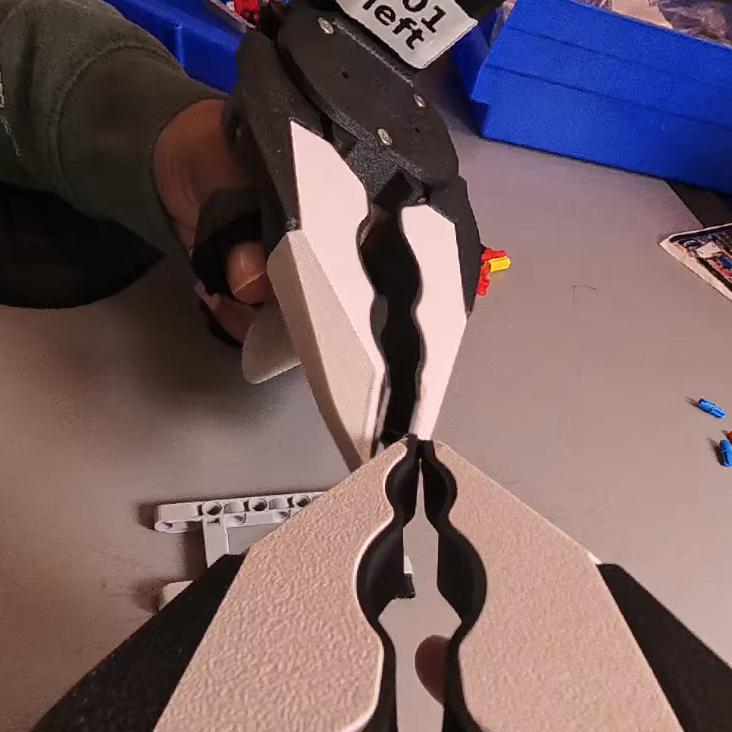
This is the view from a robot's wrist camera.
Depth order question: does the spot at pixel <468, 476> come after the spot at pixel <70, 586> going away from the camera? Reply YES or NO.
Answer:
NO
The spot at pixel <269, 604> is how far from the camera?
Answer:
0.083 m
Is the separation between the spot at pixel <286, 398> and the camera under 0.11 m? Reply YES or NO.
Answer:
NO
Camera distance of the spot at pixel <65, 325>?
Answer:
0.291 m
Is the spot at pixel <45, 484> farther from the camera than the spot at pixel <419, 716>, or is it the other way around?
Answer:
The spot at pixel <45, 484>
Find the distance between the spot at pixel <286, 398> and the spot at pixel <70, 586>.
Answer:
0.116 m
